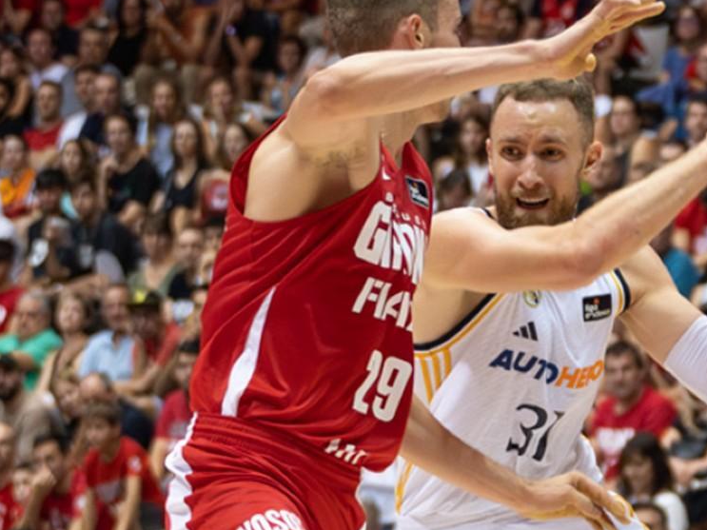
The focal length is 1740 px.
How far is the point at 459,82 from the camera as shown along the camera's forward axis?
12.5 feet

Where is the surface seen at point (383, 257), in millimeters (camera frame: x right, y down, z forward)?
(78, -19, 4450)

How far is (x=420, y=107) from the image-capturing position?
15.1 ft

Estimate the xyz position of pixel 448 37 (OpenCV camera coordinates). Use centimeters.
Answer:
(25, -61, 465)

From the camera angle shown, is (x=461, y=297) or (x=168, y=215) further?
(x=168, y=215)

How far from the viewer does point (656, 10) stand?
3.80 metres

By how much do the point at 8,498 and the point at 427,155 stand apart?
14.1ft

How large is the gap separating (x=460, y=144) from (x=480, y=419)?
8359 mm

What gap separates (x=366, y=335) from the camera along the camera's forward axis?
175 inches

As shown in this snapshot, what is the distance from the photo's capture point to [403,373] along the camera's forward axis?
15.0ft

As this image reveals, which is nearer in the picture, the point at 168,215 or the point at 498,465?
the point at 498,465

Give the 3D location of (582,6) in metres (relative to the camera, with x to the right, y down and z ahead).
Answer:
(1.95, -2.20, 14.74)

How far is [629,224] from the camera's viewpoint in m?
3.91

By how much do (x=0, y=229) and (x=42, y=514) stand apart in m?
4.16

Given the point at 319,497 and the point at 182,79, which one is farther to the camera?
the point at 182,79

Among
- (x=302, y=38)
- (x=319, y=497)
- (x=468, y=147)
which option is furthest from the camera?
(x=302, y=38)

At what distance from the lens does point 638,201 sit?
3.91 meters

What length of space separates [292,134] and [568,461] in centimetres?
157

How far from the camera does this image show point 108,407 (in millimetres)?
11525

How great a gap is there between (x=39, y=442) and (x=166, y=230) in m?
2.60

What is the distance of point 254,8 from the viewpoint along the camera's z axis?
16814 millimetres

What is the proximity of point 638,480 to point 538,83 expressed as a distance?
15.6 ft

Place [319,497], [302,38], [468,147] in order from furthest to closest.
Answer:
[302,38]
[468,147]
[319,497]
